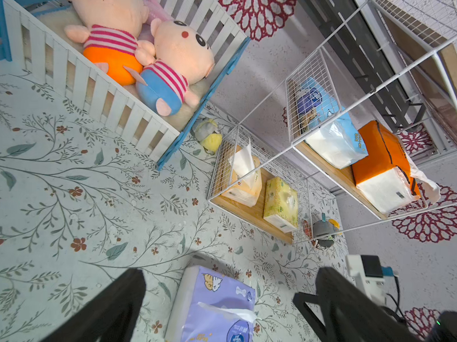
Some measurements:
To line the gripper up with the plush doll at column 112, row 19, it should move 201 millimetres to the left and 153 millimetres up.
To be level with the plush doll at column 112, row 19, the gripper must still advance 324 millimetres.
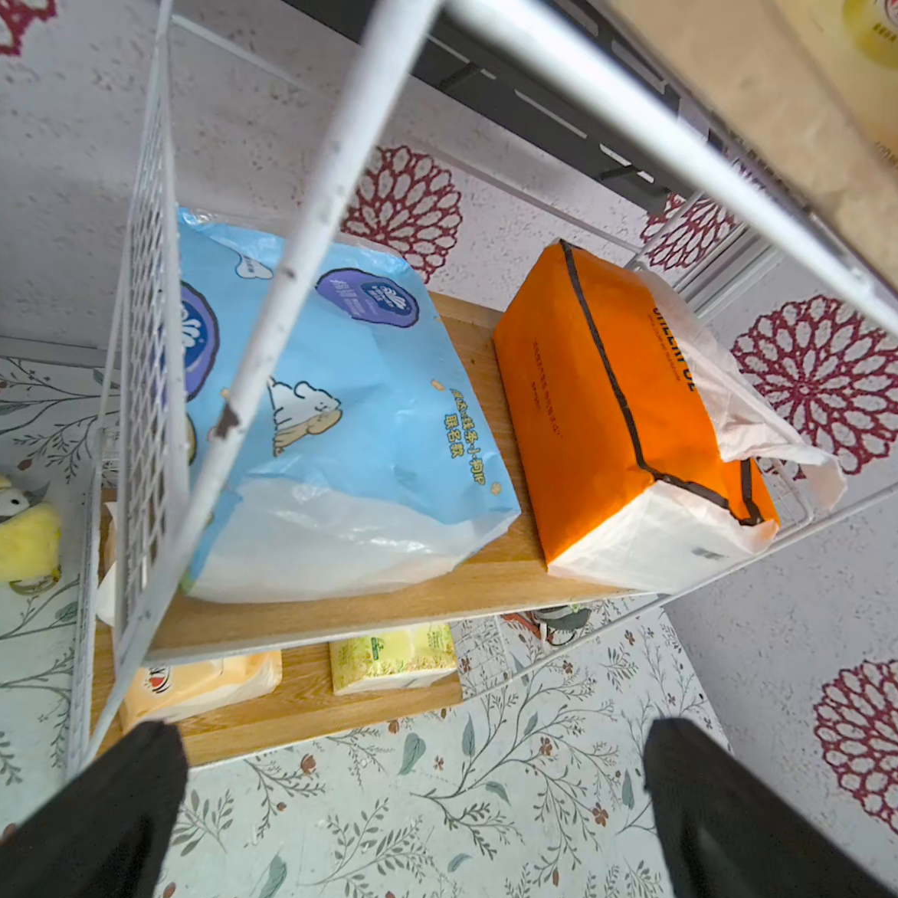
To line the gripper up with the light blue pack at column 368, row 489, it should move 17 millimetres to the left and 13 millimetres up.
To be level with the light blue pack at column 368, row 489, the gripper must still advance 65 millimetres.
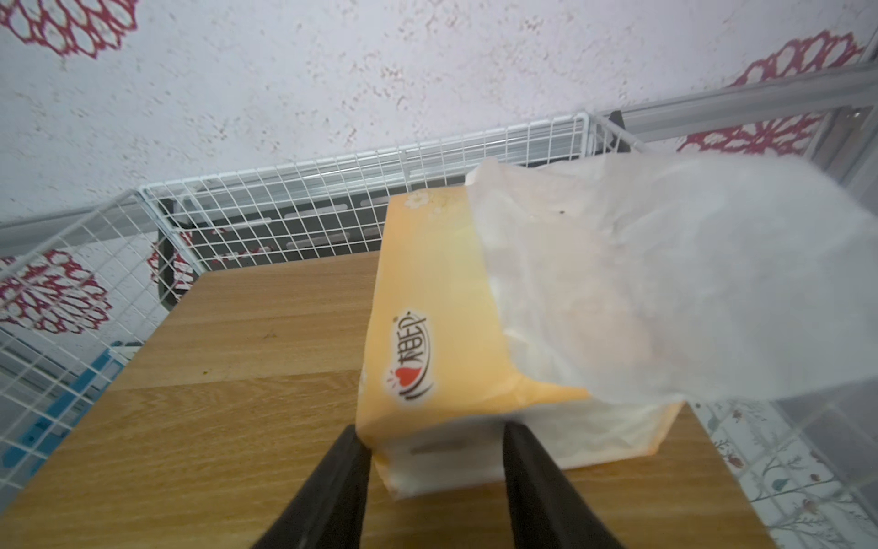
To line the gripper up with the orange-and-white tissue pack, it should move 49 millimetres to the right and 39 millimetres up.
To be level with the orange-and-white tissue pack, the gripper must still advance 21 millimetres.
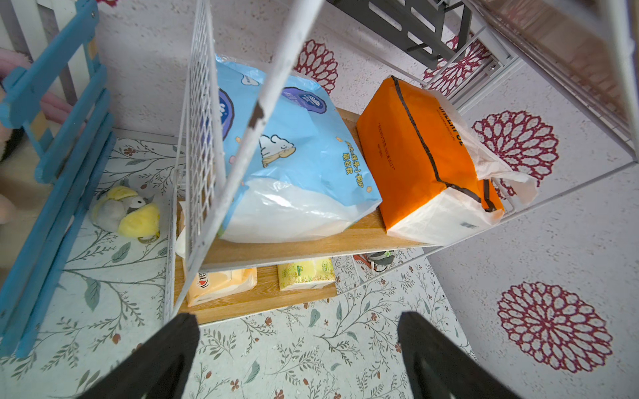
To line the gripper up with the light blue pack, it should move 2 millimetres to the right and 34 millimetres up.
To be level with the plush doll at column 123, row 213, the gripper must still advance 193 millimetres.
